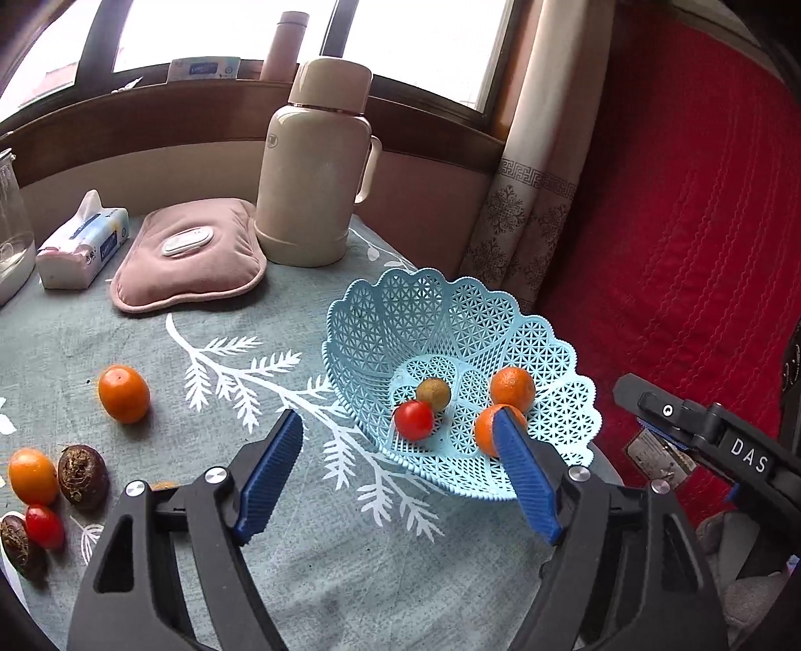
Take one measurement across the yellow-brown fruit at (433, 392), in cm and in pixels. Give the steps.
Physical size ~ 2.6 cm
Edges: (421, 382), (448, 404)
Size in pixels = sqrt((448 - 421)**2 + (404 - 382)**2) = 35 px
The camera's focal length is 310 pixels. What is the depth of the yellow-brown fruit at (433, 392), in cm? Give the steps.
Depth = focal length * physical size / size in pixels = 310 * 2.6 / 35 = 23.0 cm
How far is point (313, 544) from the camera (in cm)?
13.3
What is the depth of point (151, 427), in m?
0.15
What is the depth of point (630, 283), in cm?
72.8
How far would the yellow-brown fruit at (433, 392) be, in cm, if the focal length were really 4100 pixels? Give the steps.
Depth = focal length * physical size / size in pixels = 4100 * 2.6 / 35 = 304.6 cm
